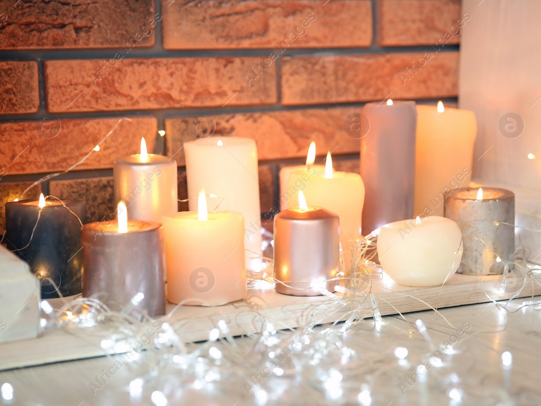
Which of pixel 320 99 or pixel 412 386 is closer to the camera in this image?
pixel 412 386

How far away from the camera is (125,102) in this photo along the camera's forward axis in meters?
0.97

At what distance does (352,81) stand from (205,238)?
52 cm

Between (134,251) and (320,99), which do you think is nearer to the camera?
(134,251)

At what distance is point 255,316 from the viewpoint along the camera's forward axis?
2.34 ft

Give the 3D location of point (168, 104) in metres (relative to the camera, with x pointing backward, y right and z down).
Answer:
(-1.00, -0.17, -0.16)

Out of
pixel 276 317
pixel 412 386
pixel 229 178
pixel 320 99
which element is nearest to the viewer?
pixel 412 386

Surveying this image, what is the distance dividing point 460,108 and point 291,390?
2.60ft

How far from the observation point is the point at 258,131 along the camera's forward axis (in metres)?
1.06

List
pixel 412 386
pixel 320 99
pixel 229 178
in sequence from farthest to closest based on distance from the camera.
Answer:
1. pixel 320 99
2. pixel 229 178
3. pixel 412 386

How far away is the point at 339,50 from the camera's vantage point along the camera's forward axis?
1098 millimetres

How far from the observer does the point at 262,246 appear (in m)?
1.03

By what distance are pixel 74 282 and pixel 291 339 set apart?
32 cm

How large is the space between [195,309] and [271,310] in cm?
9

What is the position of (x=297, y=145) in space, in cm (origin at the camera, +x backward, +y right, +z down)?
(-110, 5, -10)

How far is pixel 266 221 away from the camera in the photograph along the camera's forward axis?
110cm

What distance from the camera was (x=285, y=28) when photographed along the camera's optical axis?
3.43ft

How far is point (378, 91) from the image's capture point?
1.13m

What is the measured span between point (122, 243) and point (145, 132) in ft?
1.18

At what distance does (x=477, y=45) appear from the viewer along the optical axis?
43.9 inches

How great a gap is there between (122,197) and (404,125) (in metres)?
0.43

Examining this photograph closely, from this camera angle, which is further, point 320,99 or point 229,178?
point 320,99

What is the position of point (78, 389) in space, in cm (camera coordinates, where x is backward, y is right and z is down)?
(-59, -19, 18)
